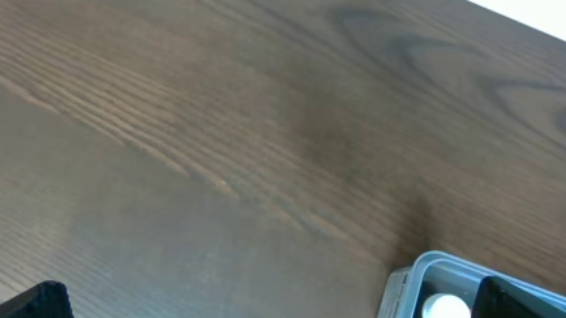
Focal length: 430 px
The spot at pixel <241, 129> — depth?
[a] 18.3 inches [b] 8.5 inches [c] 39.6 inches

a

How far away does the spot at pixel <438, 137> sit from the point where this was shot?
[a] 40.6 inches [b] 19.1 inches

b

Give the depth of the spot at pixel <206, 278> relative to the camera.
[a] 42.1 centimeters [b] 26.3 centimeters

a

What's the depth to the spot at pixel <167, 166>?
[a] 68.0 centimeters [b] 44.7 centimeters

b

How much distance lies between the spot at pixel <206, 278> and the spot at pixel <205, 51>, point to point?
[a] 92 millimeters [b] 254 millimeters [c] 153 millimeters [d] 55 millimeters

b

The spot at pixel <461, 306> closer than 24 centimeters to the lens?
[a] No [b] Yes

a

